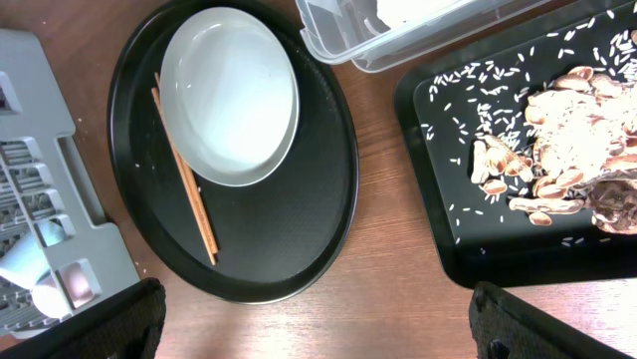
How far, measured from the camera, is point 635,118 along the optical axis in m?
0.22

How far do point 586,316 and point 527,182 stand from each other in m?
0.13

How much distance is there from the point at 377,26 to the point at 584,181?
0.667 feet

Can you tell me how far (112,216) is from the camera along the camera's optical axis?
521 millimetres

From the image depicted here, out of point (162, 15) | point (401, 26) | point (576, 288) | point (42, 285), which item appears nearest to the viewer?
point (401, 26)

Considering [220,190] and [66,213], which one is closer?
[220,190]

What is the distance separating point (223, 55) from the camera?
35.6 centimetres

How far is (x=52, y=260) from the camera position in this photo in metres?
0.44

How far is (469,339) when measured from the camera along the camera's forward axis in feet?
1.04

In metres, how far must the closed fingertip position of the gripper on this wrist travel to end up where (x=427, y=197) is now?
0.21

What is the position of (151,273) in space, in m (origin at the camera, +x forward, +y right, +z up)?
(0.512, -0.262, -0.151)

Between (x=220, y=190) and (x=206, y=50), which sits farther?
(x=220, y=190)

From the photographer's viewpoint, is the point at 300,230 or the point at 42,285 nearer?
the point at 300,230

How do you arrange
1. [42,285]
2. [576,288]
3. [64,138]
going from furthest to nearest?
[64,138] > [42,285] > [576,288]

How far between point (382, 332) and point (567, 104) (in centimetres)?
28.0

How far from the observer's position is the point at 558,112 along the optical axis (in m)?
0.24

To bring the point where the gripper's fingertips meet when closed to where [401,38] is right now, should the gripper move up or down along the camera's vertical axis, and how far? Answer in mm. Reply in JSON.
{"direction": "up", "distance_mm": 145}

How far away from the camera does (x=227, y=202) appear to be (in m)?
0.41

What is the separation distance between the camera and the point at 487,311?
0.09 m

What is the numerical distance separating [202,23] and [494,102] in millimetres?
300

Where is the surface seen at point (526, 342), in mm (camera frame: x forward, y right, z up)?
(71, 46, -36)

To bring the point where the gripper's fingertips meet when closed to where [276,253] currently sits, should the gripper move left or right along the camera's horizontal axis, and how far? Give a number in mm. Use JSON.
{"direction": "left", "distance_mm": 48}

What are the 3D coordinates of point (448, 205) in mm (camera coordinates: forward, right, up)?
(294, 121, -25)

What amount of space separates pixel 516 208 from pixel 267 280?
0.941 feet

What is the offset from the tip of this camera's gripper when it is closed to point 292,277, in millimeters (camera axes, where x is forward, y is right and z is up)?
(294, -28, -84)

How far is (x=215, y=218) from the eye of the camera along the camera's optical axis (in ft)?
1.38

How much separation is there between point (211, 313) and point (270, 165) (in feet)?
0.86
